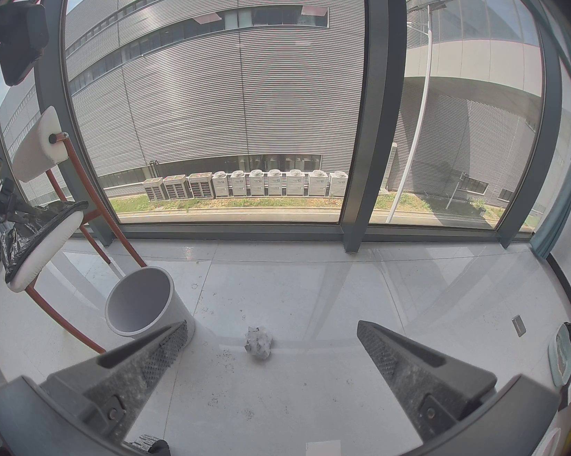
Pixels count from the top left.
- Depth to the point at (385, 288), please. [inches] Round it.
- Roughly 28 inches.
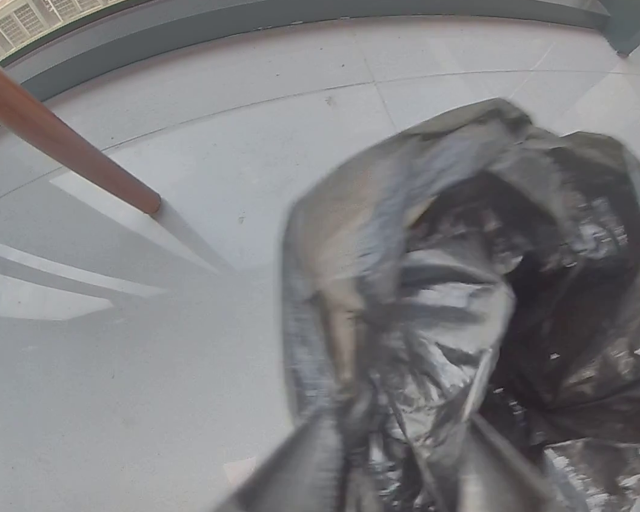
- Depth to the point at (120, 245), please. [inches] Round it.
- Roughly 14 inches.
